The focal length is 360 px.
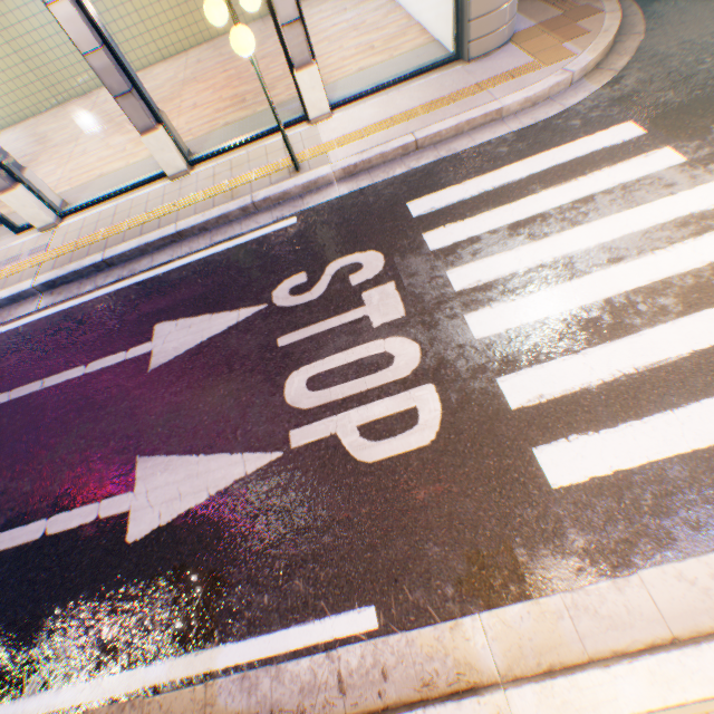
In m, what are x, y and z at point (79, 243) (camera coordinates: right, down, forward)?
(-5.07, -2.07, 6.52)

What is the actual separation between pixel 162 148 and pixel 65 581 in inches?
261

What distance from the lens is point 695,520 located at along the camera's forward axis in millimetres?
2572

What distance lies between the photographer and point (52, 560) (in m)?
3.67

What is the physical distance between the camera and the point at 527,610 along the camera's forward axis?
8.34ft

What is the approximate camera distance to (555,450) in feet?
9.95

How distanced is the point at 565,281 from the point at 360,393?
2.50 metres

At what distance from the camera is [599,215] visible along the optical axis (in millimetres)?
4172

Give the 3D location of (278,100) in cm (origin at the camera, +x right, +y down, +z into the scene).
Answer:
(-167, -543, 757)

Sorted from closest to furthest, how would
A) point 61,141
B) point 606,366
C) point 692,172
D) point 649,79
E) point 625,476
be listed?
1. point 625,476
2. point 606,366
3. point 692,172
4. point 649,79
5. point 61,141

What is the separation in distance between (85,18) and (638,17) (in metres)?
8.76

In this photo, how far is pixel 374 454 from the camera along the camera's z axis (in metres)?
3.40

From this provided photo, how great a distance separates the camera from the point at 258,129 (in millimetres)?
7086

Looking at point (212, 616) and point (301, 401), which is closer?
point (212, 616)

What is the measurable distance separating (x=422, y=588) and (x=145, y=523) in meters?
2.79

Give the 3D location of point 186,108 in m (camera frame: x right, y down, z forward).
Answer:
(-4.13, -6.02, 8.66)

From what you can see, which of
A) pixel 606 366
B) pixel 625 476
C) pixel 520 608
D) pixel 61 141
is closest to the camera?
pixel 520 608

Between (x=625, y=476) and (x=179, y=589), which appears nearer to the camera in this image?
(x=625, y=476)

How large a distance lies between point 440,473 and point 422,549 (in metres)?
0.63

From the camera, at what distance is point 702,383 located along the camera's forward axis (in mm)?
3012

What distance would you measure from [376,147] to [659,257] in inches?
164

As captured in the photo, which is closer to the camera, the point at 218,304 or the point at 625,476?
the point at 625,476

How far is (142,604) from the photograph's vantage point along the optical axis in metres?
3.23
